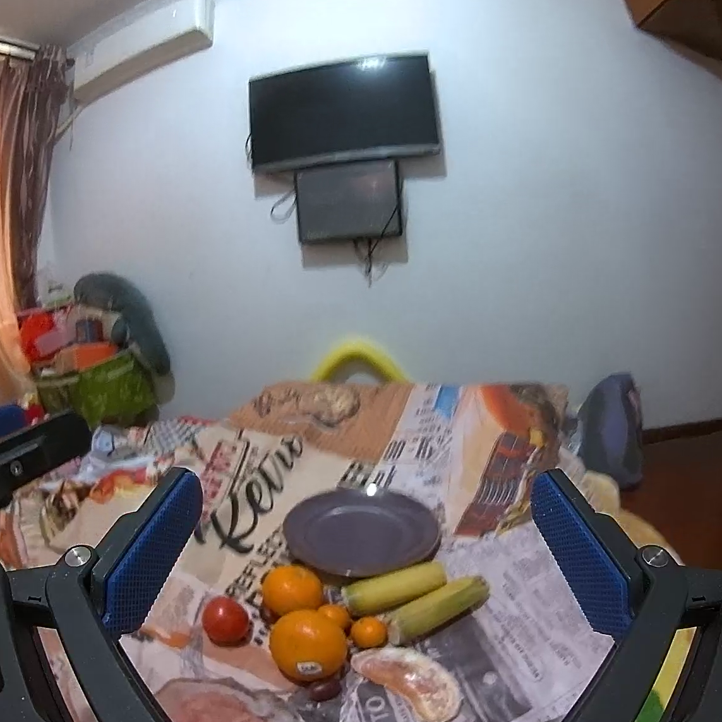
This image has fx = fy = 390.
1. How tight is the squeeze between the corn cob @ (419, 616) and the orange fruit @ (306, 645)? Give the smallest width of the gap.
46 mm
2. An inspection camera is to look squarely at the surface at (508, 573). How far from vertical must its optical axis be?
0°
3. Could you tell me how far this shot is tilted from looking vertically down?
72°
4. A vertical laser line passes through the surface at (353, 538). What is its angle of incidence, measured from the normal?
9°
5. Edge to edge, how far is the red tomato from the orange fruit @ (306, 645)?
48 mm
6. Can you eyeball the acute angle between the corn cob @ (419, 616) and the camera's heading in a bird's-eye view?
62°
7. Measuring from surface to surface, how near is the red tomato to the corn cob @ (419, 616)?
132 mm
